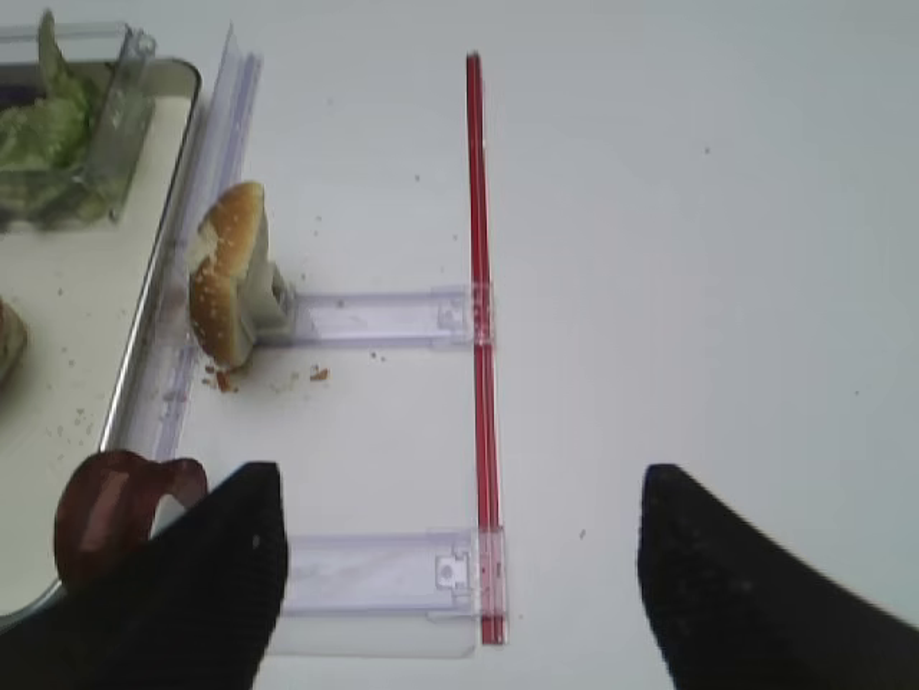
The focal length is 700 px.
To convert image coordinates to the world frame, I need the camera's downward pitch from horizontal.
Roughly 59°
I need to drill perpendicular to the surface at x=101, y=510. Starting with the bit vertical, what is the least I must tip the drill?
Roughly 13°
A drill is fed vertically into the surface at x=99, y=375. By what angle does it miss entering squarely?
Roughly 1°
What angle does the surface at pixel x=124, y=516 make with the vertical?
Roughly 58°
